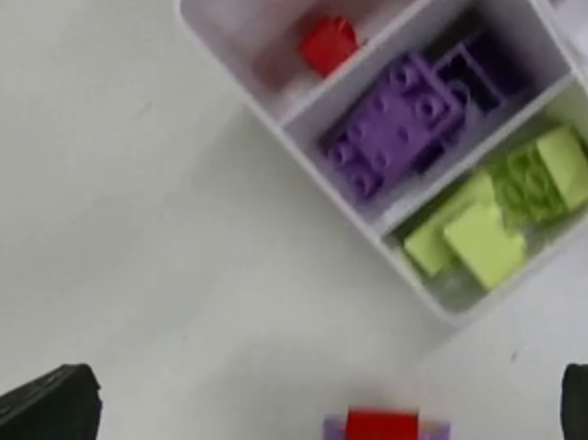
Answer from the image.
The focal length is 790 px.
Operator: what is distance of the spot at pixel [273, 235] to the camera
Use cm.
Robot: Approx. 39 centimetres
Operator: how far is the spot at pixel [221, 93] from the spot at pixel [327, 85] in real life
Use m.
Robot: Approx. 0.13 metres
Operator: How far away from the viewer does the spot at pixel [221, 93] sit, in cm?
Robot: Approx. 39 centimetres
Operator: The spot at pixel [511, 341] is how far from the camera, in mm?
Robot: Approx. 369 millimetres
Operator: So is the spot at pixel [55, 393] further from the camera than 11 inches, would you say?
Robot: No
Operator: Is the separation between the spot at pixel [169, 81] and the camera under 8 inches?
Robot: No
